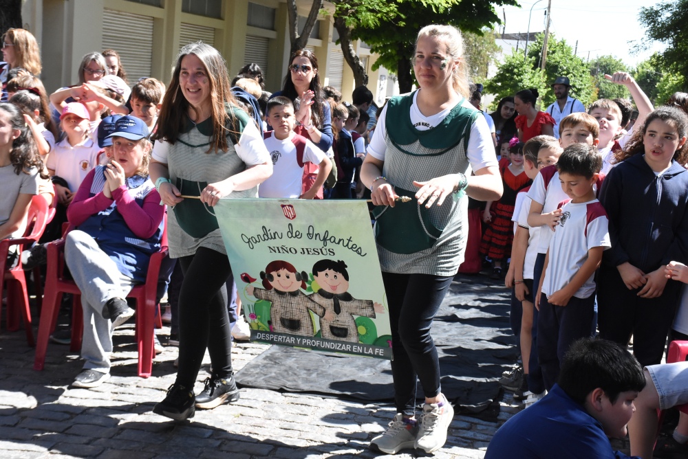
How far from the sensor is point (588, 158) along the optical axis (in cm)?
410

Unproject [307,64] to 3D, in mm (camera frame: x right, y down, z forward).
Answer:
(-334, -1504, 6934)

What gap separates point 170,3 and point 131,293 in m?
13.7

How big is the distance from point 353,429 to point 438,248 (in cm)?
122

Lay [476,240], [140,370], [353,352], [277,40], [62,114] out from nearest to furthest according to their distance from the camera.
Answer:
[353,352], [140,370], [62,114], [476,240], [277,40]

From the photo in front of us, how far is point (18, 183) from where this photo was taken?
535cm

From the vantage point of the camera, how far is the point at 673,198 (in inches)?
166

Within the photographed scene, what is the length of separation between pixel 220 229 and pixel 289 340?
683mm

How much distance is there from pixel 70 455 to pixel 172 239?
3.97 ft

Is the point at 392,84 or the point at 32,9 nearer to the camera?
the point at 32,9

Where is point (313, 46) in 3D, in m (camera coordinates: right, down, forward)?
(-1.06, -6.32, 26.31)

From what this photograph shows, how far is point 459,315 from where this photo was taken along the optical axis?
23.1 ft

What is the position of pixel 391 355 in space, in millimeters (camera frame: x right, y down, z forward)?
(234, 627, 3789)

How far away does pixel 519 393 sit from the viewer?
4914 mm

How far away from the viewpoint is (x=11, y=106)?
5.40 metres

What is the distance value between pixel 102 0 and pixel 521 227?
12.0m

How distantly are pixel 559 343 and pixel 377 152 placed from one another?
58.2 inches

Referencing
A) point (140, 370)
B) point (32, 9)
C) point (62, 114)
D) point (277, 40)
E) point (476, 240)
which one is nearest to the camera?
point (140, 370)

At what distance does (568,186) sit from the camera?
4.22 meters

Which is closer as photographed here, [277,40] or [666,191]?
[666,191]

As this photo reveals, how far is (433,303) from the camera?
12.0ft

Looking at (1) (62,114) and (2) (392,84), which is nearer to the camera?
(1) (62,114)

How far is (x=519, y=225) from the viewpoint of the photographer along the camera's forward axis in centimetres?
489
